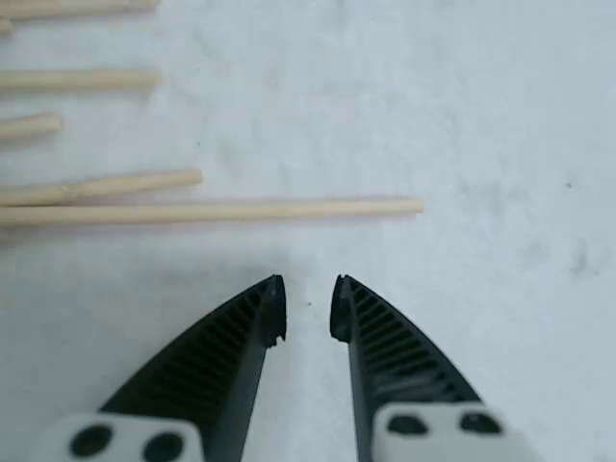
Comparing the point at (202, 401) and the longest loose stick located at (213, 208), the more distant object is the longest loose stick located at (213, 208).
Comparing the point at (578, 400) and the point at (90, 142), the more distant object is the point at (578, 400).
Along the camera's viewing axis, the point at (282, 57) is 143mm out.
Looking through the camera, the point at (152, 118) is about 134mm away.
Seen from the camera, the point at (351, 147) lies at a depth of 146mm.
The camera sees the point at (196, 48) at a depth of 138mm.
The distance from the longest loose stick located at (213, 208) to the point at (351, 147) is 50mm.
